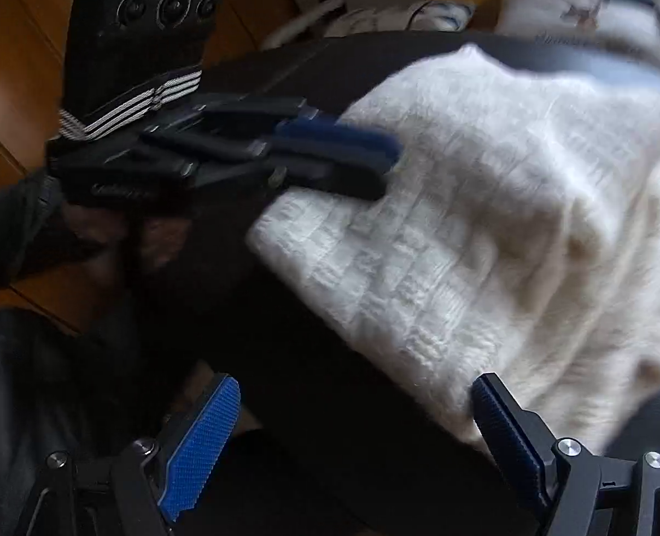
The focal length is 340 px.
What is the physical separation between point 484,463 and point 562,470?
10.8 centimetres

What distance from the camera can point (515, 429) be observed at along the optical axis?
7.3 centimetres

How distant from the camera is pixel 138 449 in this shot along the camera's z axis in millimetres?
67

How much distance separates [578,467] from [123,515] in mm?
99

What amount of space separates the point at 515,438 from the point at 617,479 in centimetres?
3.2

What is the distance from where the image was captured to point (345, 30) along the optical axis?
0.85m

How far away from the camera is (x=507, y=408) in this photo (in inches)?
3.22

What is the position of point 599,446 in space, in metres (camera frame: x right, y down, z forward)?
(0.136, 0.089, 0.113)

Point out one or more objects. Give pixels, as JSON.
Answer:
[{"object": "garment", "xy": [495, 222]}]

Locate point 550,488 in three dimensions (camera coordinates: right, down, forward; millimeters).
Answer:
(49, 49, 51)

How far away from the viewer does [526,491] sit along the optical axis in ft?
0.19

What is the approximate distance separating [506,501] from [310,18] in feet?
4.29

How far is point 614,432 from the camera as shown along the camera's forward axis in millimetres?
114

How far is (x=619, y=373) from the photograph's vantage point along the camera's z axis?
0.397 feet

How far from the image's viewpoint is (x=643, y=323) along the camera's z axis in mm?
121
